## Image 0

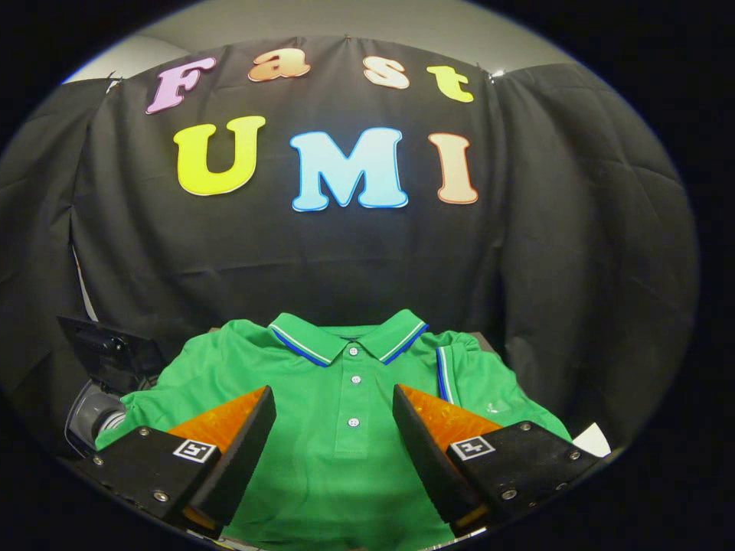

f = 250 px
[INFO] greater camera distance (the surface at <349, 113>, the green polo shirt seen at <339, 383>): The surface at <349, 113>
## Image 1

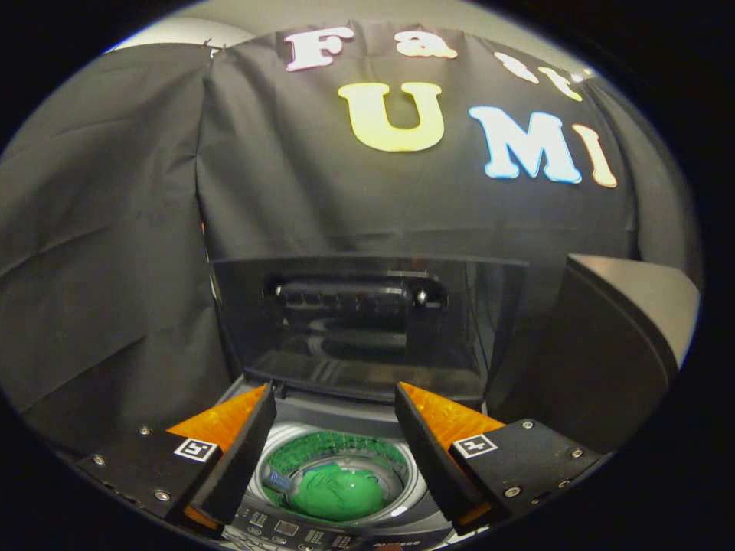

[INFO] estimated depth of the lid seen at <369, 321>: 10.3 inches
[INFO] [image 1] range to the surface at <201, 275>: 24.3 inches
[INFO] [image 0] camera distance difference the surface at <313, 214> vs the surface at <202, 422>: 26.1 inches
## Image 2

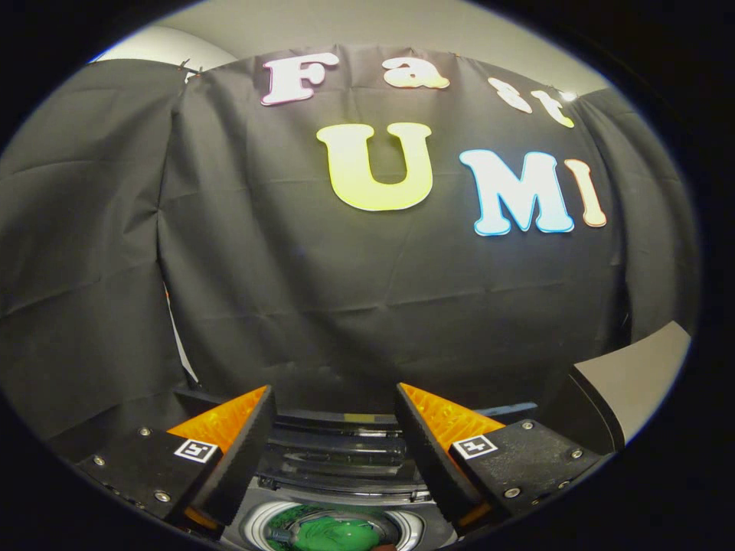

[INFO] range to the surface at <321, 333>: 24.8 inches
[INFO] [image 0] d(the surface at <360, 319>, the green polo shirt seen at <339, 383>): 25.4 inches
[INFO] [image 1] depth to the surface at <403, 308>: 9.7 inches
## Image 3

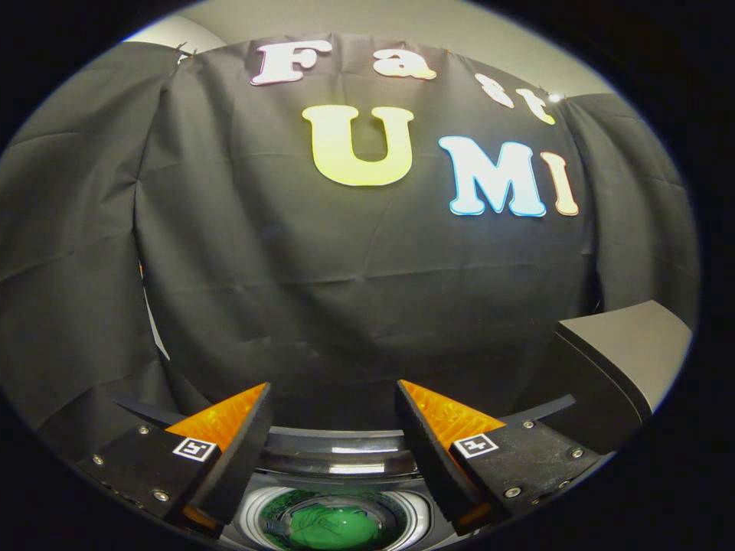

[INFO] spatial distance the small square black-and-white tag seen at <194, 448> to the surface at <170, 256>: 23.4 inches
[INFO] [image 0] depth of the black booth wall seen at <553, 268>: 24.2 inches
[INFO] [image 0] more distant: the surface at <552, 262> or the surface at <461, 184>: The surface at <461, 184>
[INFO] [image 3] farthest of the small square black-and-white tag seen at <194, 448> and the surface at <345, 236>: The surface at <345, 236>
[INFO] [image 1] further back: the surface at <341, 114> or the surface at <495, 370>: The surface at <341, 114>
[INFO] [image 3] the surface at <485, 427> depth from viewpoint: 3.2 inches
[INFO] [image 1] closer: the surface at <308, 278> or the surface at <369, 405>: The surface at <308, 278>
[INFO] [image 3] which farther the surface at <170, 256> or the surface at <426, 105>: The surface at <426, 105>
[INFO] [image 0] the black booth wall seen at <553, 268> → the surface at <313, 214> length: 30.5 inches
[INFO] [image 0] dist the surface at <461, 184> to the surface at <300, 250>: 23.1 inches
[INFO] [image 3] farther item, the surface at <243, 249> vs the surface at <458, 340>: The surface at <458, 340>
